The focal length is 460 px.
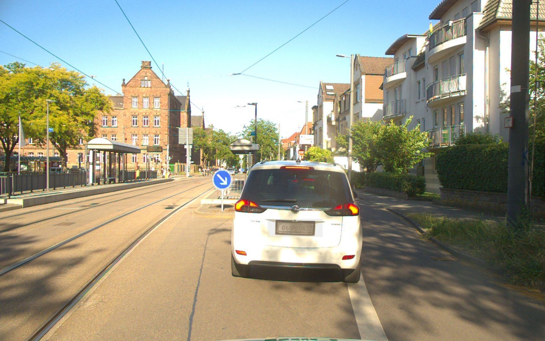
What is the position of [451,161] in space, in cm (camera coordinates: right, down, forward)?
(686, -23, 1797)

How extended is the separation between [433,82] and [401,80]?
6235 mm

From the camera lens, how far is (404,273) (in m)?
7.07

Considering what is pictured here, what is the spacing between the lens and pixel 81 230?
442 inches

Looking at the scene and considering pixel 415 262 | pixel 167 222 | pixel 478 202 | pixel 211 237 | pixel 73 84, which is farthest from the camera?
pixel 73 84

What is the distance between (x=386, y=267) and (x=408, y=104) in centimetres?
2938

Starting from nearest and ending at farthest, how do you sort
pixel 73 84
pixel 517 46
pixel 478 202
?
pixel 517 46 → pixel 478 202 → pixel 73 84

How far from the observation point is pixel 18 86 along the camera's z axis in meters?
51.7

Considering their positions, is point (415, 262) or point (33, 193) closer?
point (415, 262)

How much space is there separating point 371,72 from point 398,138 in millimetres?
23888

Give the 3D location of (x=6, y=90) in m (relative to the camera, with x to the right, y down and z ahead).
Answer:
(-30.30, -8.22, 51.32)

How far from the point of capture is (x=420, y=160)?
28.7 meters

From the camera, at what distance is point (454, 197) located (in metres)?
18.1

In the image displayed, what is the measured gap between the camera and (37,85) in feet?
171

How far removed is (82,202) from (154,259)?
14.3 m

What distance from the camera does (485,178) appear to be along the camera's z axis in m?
15.8

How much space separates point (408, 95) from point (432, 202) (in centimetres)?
1558

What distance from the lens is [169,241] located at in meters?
9.74

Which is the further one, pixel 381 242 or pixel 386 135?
pixel 386 135

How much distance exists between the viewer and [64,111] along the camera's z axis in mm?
55305

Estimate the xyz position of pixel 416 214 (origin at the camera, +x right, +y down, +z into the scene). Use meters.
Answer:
(4.49, 1.42, 14.77)

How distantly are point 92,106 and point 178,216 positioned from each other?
153ft

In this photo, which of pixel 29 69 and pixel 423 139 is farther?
pixel 29 69
